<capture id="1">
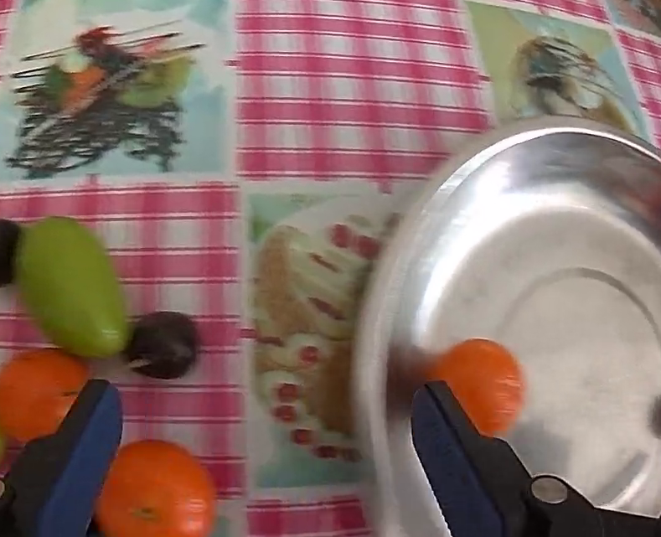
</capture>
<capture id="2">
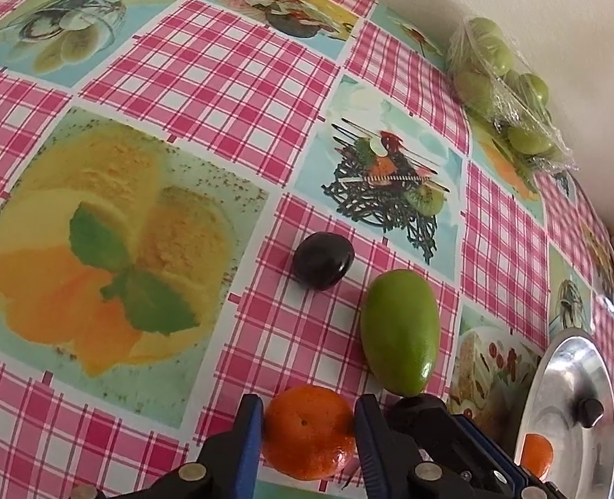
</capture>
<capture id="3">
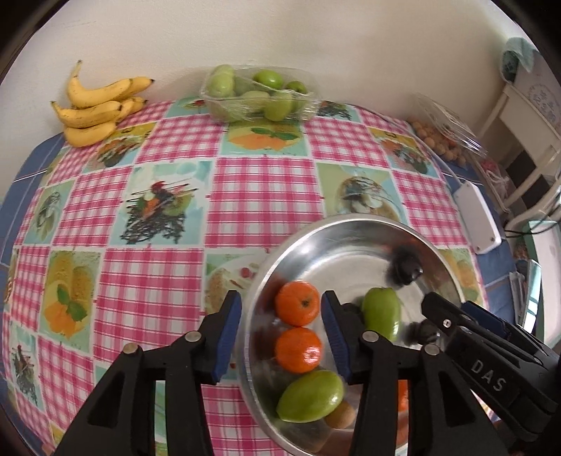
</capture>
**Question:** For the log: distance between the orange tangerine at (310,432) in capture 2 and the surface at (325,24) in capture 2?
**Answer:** 29.4 cm

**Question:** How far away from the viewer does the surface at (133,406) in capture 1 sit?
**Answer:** 17.2 cm

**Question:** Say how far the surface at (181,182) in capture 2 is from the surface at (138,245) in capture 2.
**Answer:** 3.6 cm

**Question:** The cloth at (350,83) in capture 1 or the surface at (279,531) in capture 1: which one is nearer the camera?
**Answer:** The surface at (279,531) in capture 1

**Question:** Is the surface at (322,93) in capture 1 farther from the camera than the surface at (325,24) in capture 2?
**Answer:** No

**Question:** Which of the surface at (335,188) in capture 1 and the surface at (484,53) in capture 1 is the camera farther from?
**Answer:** The surface at (484,53) in capture 1

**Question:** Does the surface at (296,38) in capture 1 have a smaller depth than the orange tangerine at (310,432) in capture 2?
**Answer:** No

